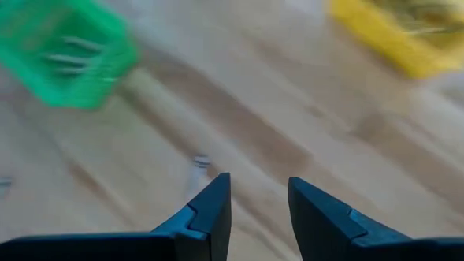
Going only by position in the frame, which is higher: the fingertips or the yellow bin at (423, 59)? The yellow bin at (423, 59).
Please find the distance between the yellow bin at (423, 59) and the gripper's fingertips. Roughly 21.8 cm.
